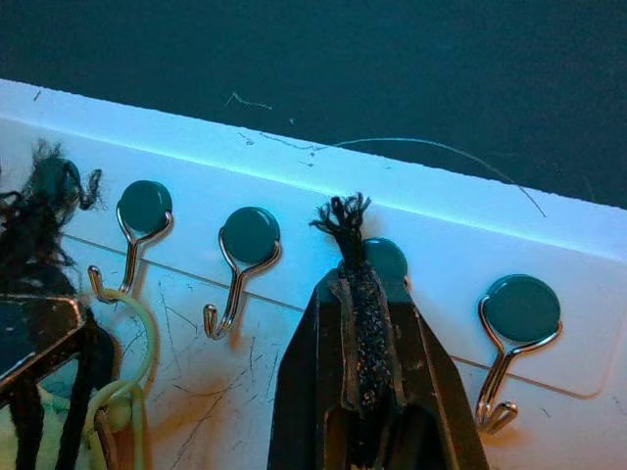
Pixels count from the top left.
Between the spot at (54, 117) and the spot at (353, 156), the one more in the foreground is the spot at (353, 156).
Depth-wise, of the spot at (363, 377) and the spot at (90, 268), the nearer is the spot at (363, 377).
The estimated distance from the spot at (561, 54) to the spot at (353, 156) is 0.06 m.
The spot at (561, 54) lies at roughly 0.11 m from the camera.
